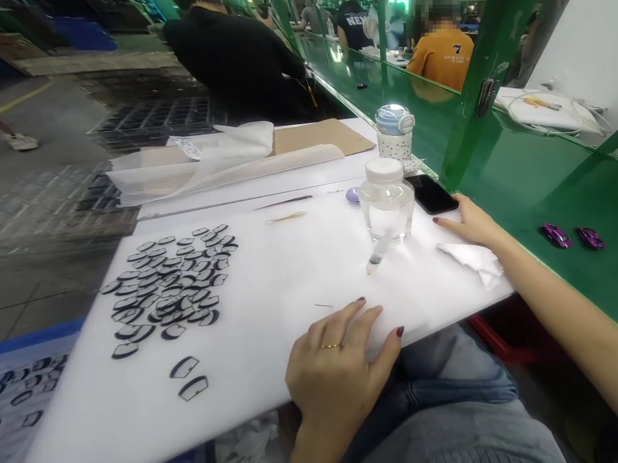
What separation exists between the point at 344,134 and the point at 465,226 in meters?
0.567

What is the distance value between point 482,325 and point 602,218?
31.24 inches

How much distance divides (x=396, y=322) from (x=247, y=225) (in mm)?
345

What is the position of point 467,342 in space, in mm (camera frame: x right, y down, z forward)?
(274, 282, 304)

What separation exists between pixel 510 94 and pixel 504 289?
1179 millimetres

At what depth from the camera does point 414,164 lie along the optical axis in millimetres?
399

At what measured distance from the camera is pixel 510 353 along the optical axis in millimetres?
537

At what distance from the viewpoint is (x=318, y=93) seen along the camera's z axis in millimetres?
1269

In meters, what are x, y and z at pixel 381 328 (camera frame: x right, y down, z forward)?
(0.075, 0.147, 0.224)

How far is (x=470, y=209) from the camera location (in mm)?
271

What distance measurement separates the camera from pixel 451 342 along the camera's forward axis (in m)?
0.303

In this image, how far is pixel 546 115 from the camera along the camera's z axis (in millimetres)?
491

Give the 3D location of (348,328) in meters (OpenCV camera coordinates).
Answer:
(0.035, 0.123, 0.203)

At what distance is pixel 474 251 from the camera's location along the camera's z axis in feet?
0.814

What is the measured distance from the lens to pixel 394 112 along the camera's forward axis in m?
0.361

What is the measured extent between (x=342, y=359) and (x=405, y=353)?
0.904ft

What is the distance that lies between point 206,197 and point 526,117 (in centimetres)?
108.6

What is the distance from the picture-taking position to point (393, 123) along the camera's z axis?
1.163 feet
